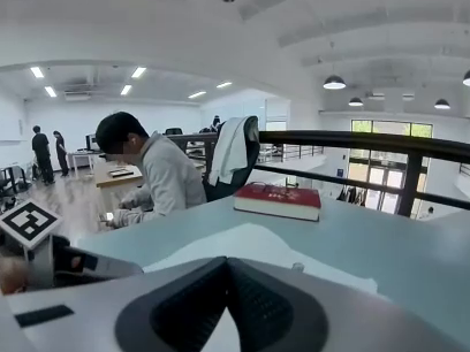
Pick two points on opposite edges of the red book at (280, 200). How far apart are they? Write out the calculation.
Physical span ≈ 26.8 cm
Endpoints: (236, 194), (321, 206)
Span in pixels = sqrt((321 - 236)^2 + (206 - 194)^2) = 86 px
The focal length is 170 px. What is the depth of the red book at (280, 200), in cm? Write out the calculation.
Depth = focal length * physical span / span in pixels = 170 * 26.8 / 86 = 53.0 cm
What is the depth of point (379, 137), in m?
0.582
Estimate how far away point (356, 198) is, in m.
5.589
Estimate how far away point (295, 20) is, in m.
3.001
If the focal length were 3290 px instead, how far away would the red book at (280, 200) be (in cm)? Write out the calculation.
Depth = focal length * physical span / span in pixels = 3290 * 26.8 / 86 = 1025.3 cm
